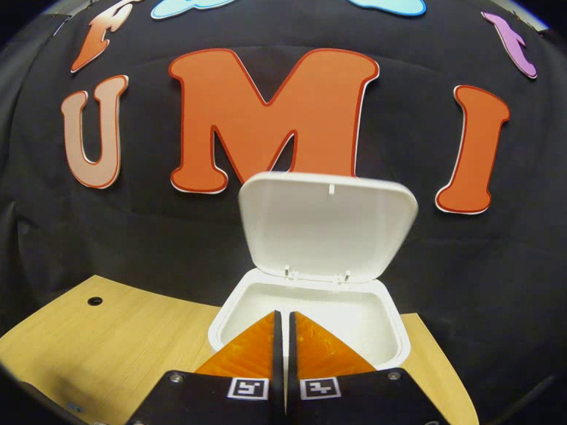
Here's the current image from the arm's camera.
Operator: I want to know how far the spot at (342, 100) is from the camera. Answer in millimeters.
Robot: 330 millimeters.
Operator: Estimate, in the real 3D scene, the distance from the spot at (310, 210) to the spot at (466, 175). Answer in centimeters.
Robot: 34.8 centimeters.
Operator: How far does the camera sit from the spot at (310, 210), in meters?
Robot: 0.247 meters.
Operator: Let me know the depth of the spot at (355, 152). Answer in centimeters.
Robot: 36.2 centimeters.
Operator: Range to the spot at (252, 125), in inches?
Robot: 14.2 inches.
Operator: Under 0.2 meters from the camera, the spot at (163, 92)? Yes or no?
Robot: No.
